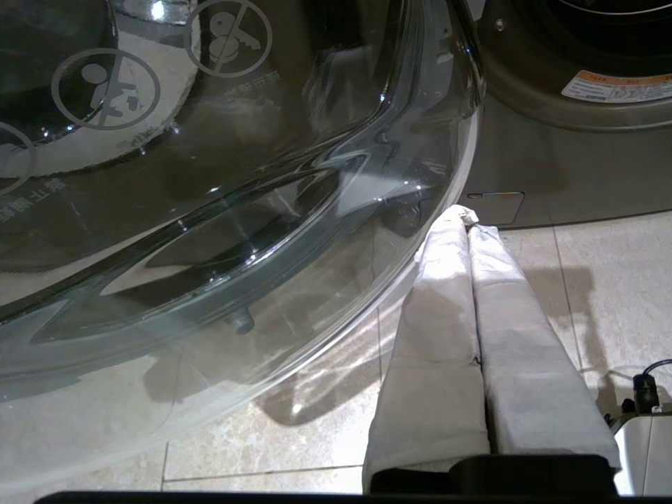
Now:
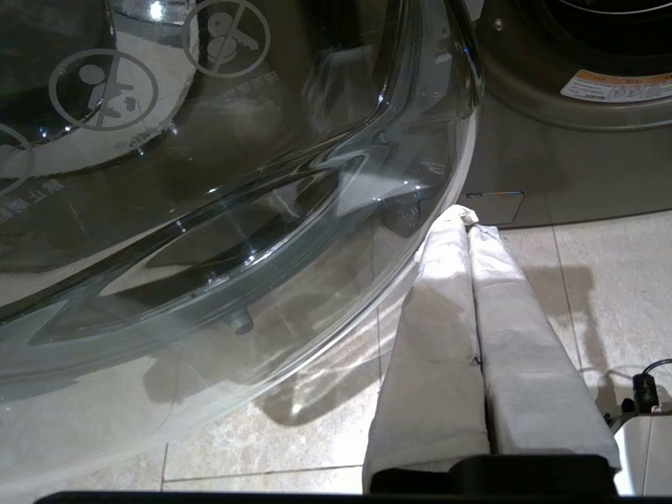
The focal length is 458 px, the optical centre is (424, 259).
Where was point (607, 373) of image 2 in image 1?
[608, 373]
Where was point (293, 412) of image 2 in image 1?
[294, 412]
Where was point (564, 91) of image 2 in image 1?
[565, 91]
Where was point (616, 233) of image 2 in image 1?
[617, 234]
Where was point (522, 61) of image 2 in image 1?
[523, 61]
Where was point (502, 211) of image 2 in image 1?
[502, 211]
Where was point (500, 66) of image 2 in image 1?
[501, 66]
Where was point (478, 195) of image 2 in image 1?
[478, 196]
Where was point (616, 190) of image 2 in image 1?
[617, 190]
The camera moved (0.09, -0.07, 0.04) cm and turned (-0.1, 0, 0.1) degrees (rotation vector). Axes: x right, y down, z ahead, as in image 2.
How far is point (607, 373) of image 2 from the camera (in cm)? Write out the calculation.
Same point in image 1: (608, 373)
Lens distortion: small
Corrected for the turn = (608, 373) rotated by (0.1, 0, -0.1) degrees = (608, 372)
Shift in x = 608 − 607 = 1 px, too small to triangulate
Depth ≈ 72.1 cm
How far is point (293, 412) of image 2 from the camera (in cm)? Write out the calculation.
Same point in image 1: (294, 412)
Lens distortion: small
Corrected for the turn = (294, 412) rotated by (0.1, 0, -0.1) degrees = (294, 411)
Shift in x = 294 − 293 = 1 px, too small to triangulate
Depth ≈ 71.1 cm
